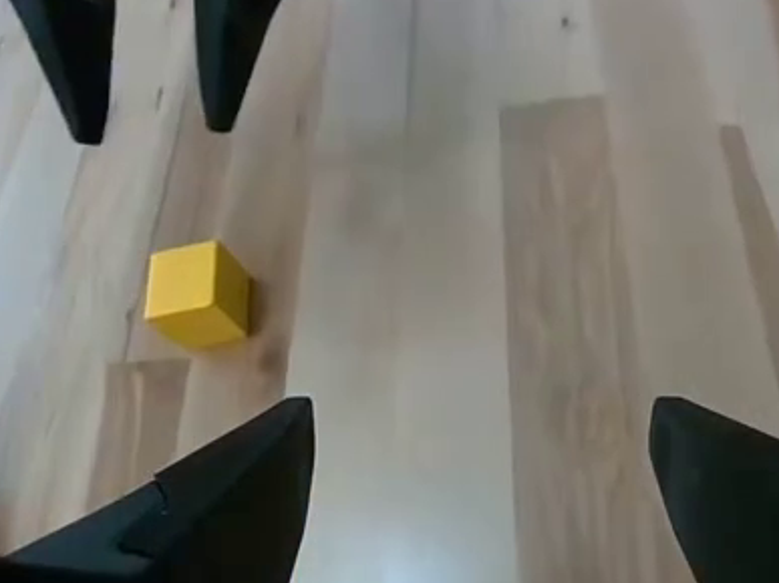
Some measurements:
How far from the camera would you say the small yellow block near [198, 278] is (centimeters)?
around 25.1 centimeters
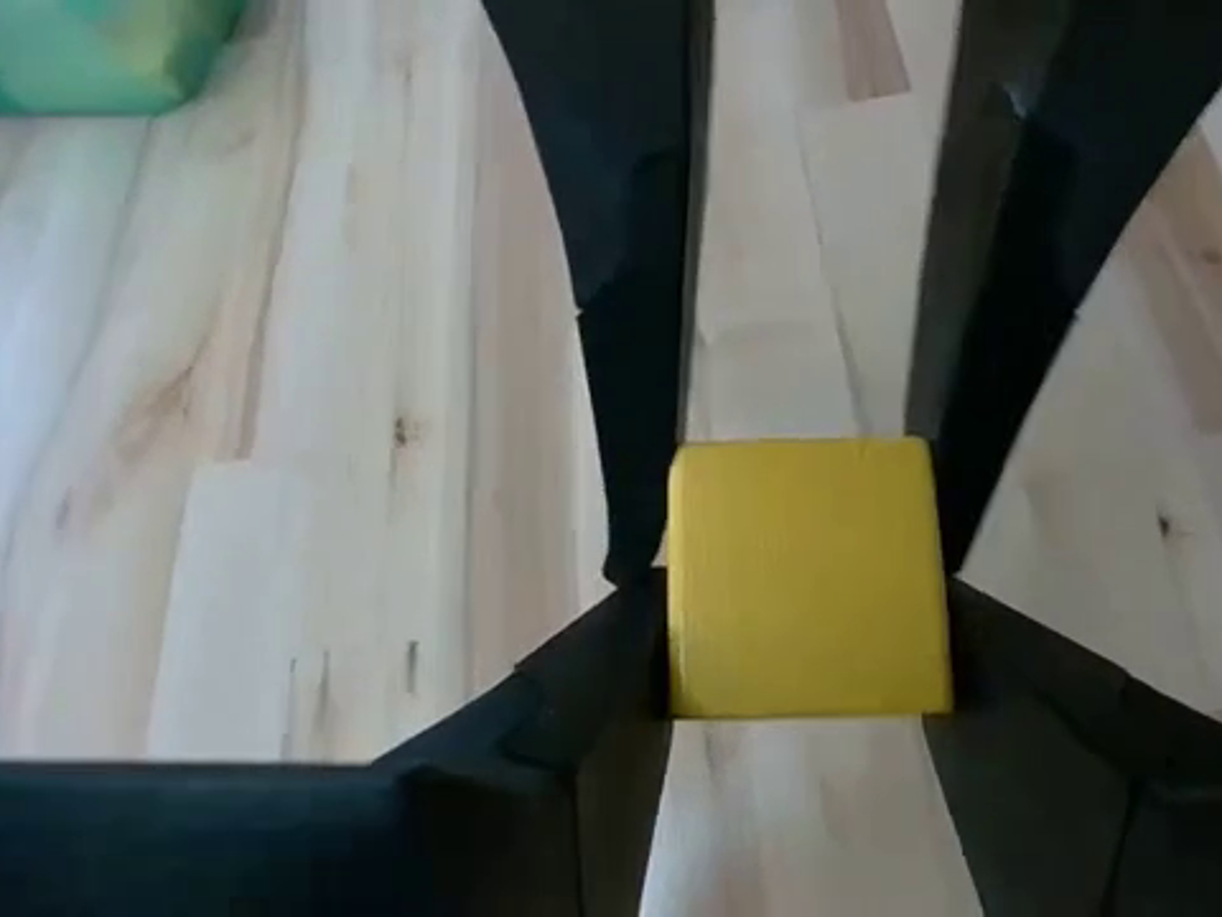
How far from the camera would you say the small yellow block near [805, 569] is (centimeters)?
around 8.7 centimeters
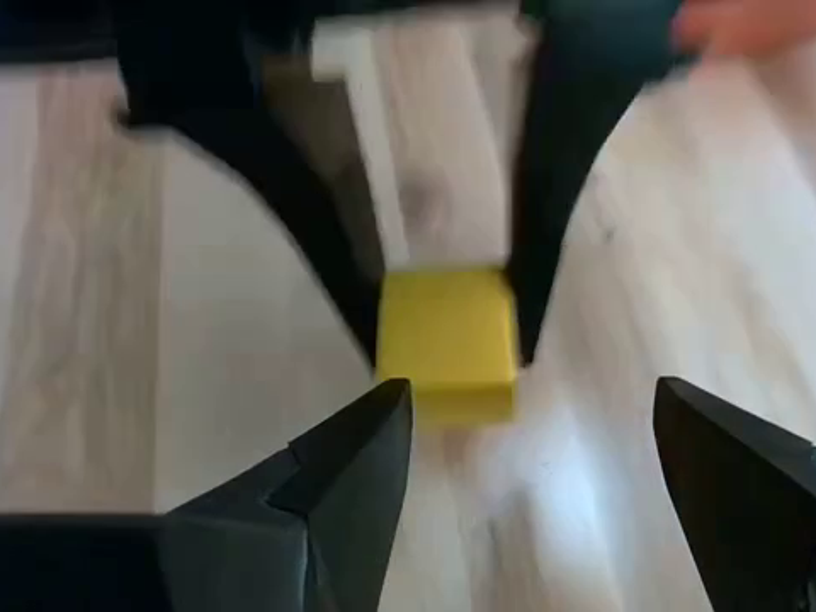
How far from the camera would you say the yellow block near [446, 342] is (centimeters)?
around 11.7 centimeters
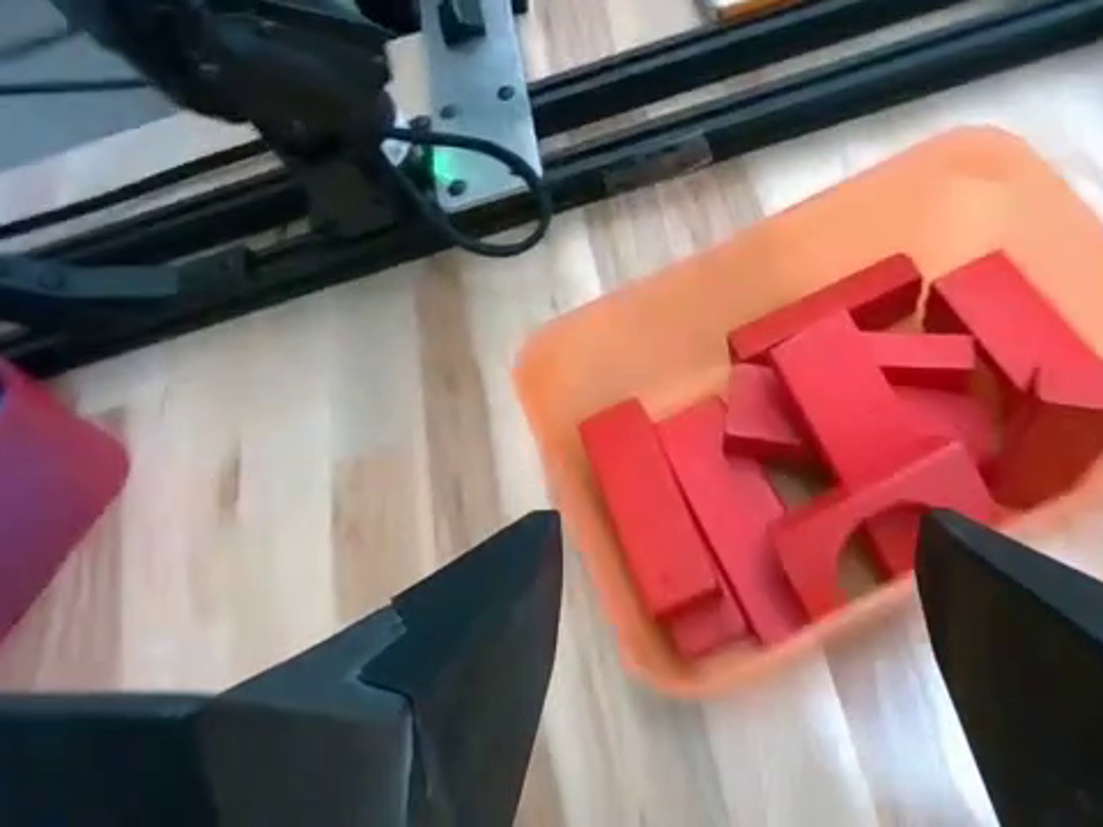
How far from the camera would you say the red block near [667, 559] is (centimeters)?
around 23.7 centimeters
